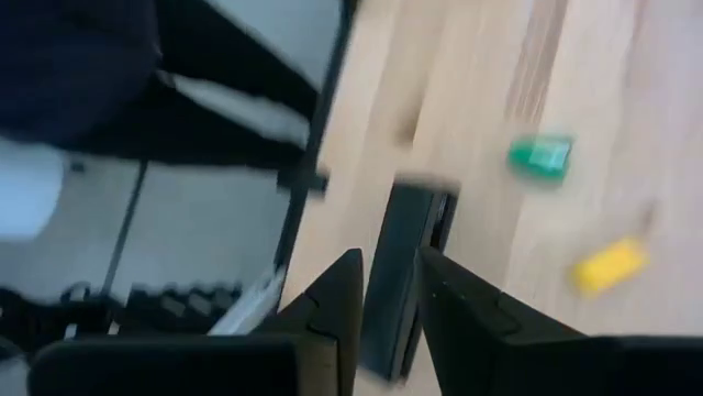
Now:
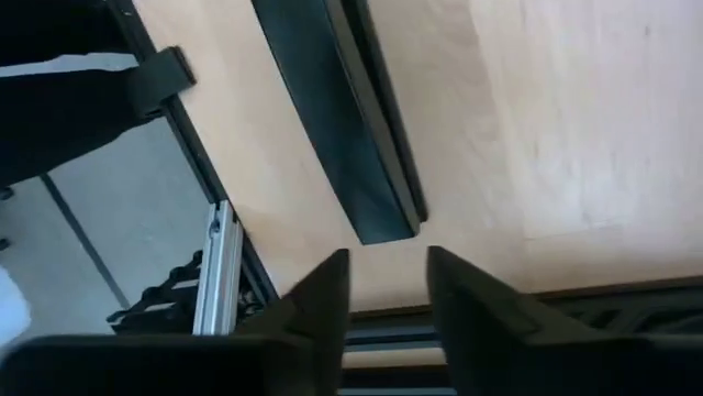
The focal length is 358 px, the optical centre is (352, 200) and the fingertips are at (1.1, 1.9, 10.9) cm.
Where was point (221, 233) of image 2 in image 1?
[266, 290]
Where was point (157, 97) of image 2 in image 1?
[295, 183]
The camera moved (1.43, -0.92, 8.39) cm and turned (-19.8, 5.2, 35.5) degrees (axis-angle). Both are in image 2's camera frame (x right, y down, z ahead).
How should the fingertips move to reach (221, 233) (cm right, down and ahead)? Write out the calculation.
Match in image 1: (266, 290)
Lens distortion: small
Corrected for the turn = (266, 290) rotated by (19.8, -5.2, -35.5) degrees = (268, 214)
Parallax in x = 268 - 221 = 47 px
Pixels from centre = 268 - 352 = -84 px
Depth = (focal length × move right - pixels from centre × move ahead) / parallax = (358 × 1.43 - (-84) × 8.39) / 47 = (511.94 - (-704.76)) / 47 = 1216.7 / 47 = 25.9 cm
Right of the camera = (x - centre x) × depth / focal length = (221 - 352) × 25.9 / 358 = -9.5 cm
Down from the camera = (y - centre y) × depth / focal length = (233 - 200) × 25.9 / 358 = 2.4 cm
From the fingertips = (right, down, depth) - fingertips = (-9.5, 2.4, 25.9) - (1.1, 1.9, 10.9) = (-10.6, 0.5, 15.0) cm
Between the fingers? no
